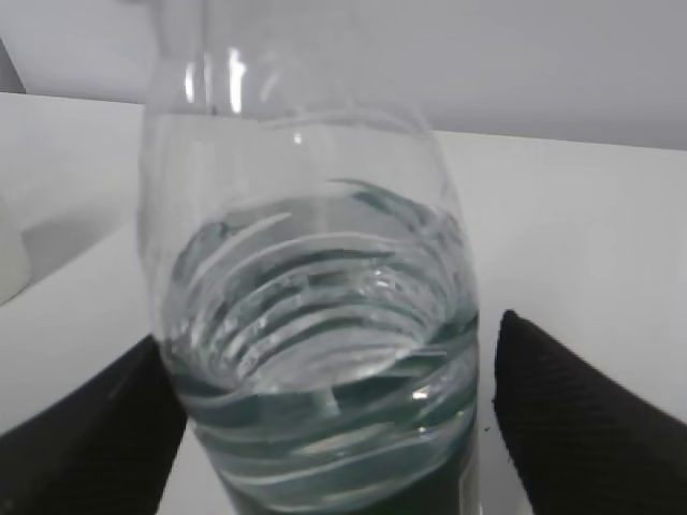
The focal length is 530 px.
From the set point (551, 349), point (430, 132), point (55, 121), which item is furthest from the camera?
point (55, 121)

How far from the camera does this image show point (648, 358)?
20.4 cm

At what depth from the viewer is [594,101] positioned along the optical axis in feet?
1.138

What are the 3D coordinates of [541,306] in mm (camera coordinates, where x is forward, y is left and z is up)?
(236, -87, -31)

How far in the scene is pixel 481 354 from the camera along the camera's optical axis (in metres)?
0.217

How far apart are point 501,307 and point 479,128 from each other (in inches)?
7.76

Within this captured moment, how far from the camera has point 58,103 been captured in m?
0.616

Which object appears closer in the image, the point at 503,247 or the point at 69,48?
the point at 503,247

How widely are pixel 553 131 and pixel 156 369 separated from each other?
34.0 centimetres

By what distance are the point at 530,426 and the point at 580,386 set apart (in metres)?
0.018

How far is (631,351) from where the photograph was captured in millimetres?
208

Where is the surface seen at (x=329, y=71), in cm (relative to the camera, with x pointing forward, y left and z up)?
(42.5, 1.4, 13.4)

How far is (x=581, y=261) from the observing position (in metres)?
0.256

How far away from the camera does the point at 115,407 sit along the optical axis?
8.6cm

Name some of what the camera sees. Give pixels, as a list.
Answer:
- glossy clear ribbed plastic bottle [312, 323]

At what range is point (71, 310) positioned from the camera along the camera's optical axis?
0.283 m

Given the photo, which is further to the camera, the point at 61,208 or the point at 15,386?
the point at 61,208

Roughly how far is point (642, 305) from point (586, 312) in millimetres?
23
